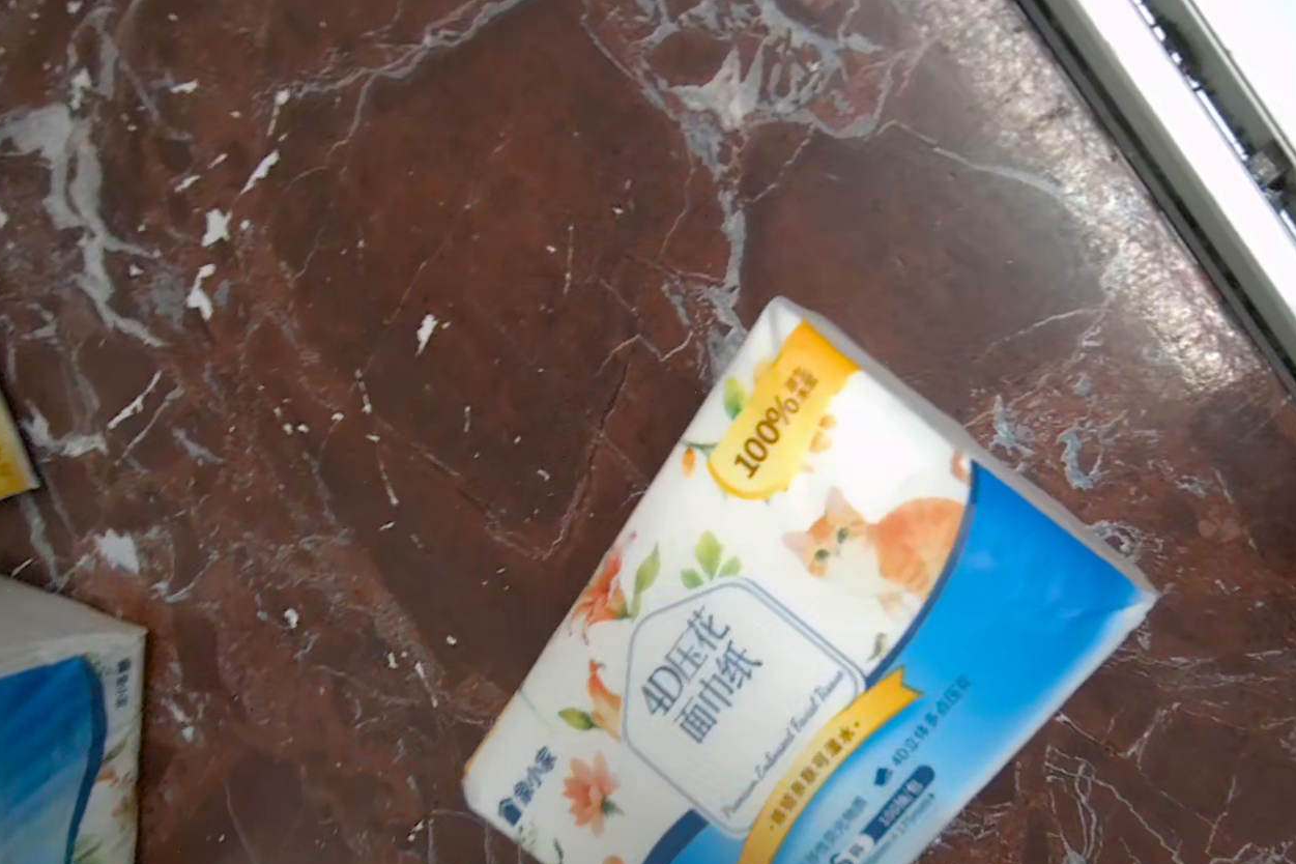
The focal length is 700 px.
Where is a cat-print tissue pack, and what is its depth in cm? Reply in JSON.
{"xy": [847, 609], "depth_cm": 13.4}
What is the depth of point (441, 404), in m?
0.227
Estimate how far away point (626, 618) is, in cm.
14.6
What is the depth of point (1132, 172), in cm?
17.5
